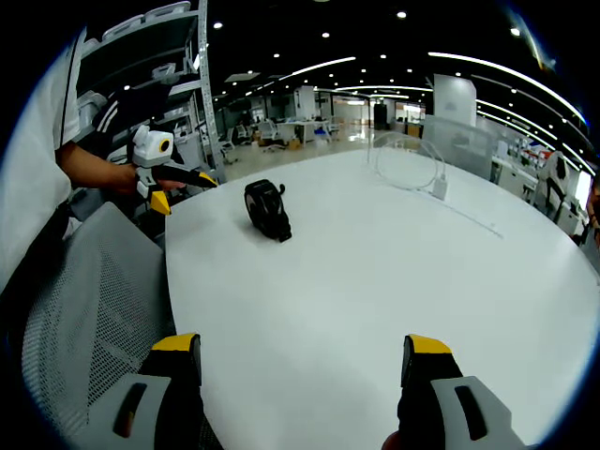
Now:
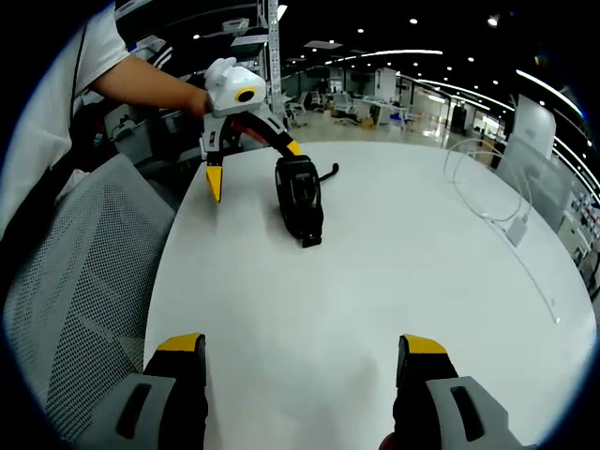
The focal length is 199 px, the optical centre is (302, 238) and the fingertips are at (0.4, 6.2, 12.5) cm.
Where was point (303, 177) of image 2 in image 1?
[269, 192]
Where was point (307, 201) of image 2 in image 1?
[275, 208]
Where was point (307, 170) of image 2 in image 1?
[270, 188]
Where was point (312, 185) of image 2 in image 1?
[277, 197]
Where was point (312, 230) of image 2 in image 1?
[283, 229]
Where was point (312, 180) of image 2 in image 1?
[276, 193]
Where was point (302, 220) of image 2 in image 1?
[274, 224]
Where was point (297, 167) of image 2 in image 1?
[262, 188]
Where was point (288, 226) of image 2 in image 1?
[264, 231]
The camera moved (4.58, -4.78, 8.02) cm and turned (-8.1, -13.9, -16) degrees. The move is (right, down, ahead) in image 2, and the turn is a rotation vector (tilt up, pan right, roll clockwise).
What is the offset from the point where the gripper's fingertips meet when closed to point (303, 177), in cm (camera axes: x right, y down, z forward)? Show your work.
In image 1: (269, 192)
Lens distortion: small
Corrected for the turn = (269, 192) rotated by (8.1, 13.9, 16) degrees = (335, 161)
Parallax in x = 335 − 303 = 32 px
Pixels from centre = 335 − 302 = 33 px
Depth = (focal length × move right − pixels from centre × move ahead) ÷ parallax = (199 × 4.58 − 33 × 8.02) ÷ 32 = (911.42 − 264.66) ÷ 32 = 646.76 ÷ 32 = 20.2 cm
Right of the camera ≈ 0.1 cm
Down from the camera ≈ -6.4 cm
Offset = (right, down, depth) − fingertips = (0.1, -6.4, 20.2) − (0.4, 6.2, 12.5) = (-0.3, -12.6, 7.7) cm
Is that point where the fingertips would close? no
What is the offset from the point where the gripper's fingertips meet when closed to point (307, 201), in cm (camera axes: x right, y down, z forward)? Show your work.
In image 1: (275, 208)
Lens distortion: small
Corrected for the turn = (275, 208) rotated by (8.1, 13.9, 16) degrees = (337, 179)
Parallax in x = 337 − 307 = 30 px
Pixels from centre = 337 − 302 = 35 px
Depth = (focal length × move right − pixels from centre × move ahead) ÷ parallax = (199 × 4.58 − 35 × 8.02) ÷ 30 = (911.42 − 280.7) ÷ 30 = 630.72 ÷ 30 = 21.0 cm
Right of the camera = (x − centre x) × depth ÷ focal length = (307 − 302) × 21.0 ÷ 199 = 0.5 cm
Down from the camera = (y − centre y) × depth ÷ focal length = (201 − 238) × 21.0 ÷ 199 = -3.9 cm
Offset = (right, down, depth) − fingertips = (0.5, -3.9, 21.0) − (0.4, 6.2, 12.5) = (0.1, -10.1, 8.5) cm
Is that point where the fingertips would close? no
